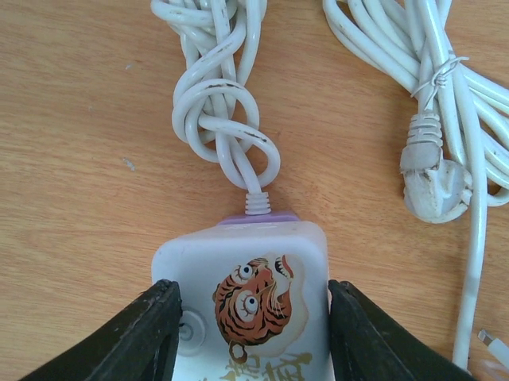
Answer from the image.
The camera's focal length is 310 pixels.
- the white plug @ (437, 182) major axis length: 58 millimeters
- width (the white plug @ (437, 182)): 29 millimeters
